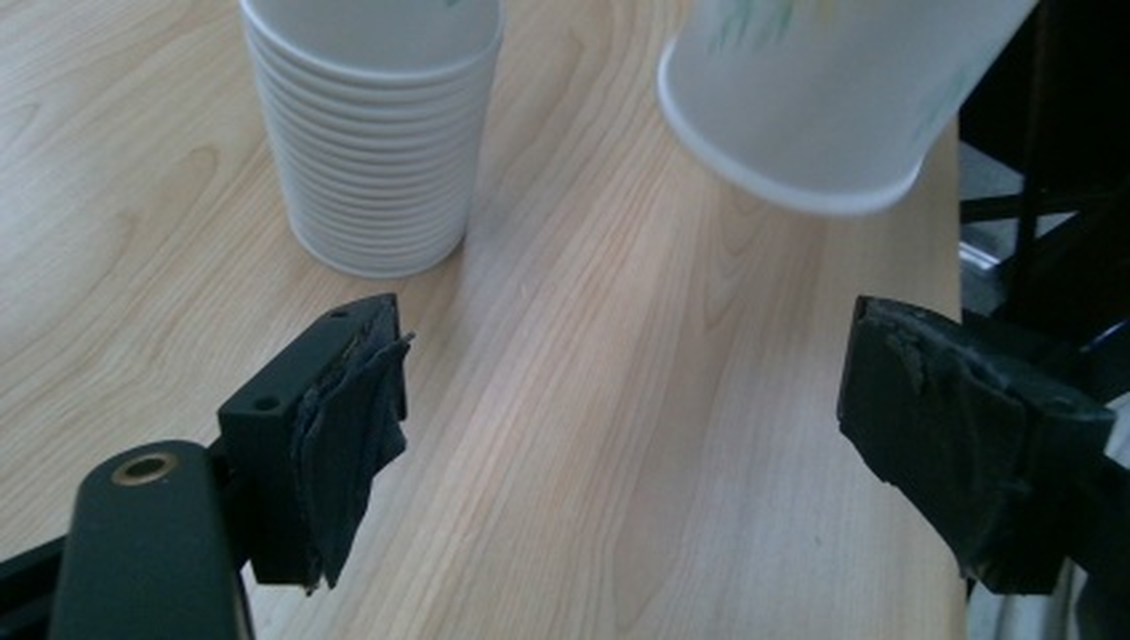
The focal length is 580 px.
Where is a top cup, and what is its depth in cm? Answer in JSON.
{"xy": [398, 44], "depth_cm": 14.3}
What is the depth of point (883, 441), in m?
0.089
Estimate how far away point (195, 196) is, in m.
0.224
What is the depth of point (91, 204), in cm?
21.3
